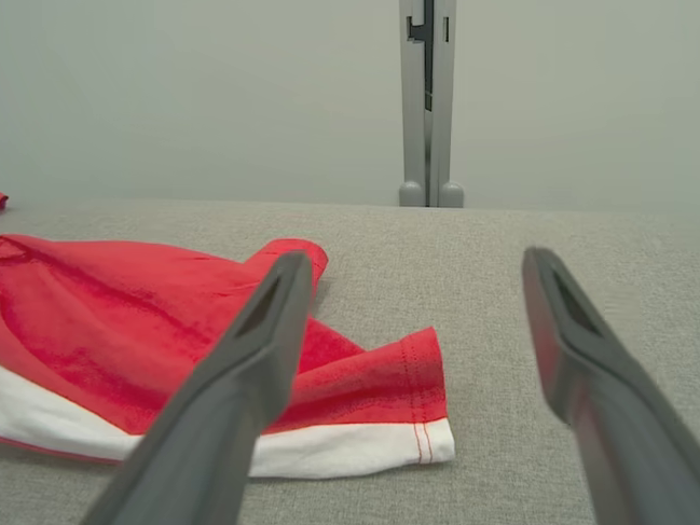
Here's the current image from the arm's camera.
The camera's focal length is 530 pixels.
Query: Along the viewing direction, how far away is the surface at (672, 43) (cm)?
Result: approximately 69.3 centimeters
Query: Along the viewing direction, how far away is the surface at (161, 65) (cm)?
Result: approximately 87.3 centimeters
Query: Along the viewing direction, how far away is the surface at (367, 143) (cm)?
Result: approximately 87.5 centimeters
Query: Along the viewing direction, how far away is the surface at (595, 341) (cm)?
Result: approximately 8.0 centimeters
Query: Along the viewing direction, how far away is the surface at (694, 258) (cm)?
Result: approximately 41.1 centimeters
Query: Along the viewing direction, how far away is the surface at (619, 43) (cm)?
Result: approximately 71.1 centimeters
